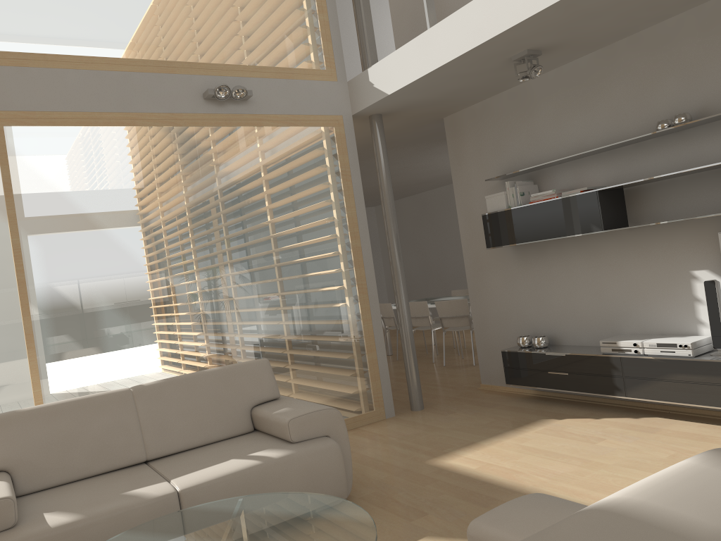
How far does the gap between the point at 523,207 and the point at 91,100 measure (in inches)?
132

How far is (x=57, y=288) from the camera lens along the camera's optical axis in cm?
420

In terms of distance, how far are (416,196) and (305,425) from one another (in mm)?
9702

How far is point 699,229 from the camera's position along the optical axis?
418 cm

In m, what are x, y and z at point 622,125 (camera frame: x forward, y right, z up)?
(4.56, 1.91, 1.06)

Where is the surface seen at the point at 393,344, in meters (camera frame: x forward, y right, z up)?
(10.55, 0.55, -1.26)

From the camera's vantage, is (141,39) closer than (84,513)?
No

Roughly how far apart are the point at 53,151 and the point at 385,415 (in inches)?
132

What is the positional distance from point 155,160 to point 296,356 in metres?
1.87

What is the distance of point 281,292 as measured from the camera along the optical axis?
5066mm

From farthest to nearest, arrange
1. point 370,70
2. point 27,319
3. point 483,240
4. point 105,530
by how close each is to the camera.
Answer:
point 483,240
point 370,70
point 27,319
point 105,530

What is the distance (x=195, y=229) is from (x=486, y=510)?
287 centimetres

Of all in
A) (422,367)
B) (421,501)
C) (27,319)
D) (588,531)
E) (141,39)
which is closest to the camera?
(588,531)

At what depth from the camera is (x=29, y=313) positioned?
13.4 feet

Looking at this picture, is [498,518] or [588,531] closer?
[588,531]

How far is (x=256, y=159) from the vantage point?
16.5ft

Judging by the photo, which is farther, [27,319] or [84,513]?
[27,319]

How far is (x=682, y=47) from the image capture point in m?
4.12

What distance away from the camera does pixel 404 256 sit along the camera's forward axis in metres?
13.4

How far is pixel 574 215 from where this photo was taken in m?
4.65

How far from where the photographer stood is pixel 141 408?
3600 millimetres

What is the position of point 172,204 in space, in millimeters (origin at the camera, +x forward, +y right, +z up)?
(4649, -1397, 490)

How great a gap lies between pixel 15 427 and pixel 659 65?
4564 mm
